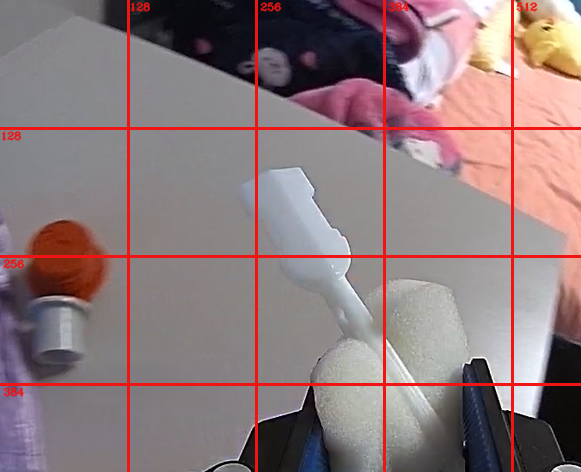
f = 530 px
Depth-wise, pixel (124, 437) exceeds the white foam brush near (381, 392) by 12 cm.
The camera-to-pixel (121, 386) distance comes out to 24 cm.
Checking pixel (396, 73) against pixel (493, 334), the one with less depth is pixel (493, 334).
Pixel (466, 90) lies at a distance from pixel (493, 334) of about 89 cm.
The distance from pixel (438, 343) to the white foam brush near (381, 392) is 2 cm.
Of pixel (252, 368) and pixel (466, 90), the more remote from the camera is pixel (466, 90).
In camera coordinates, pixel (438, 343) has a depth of 11 cm.
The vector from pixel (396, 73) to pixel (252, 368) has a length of 38 cm.
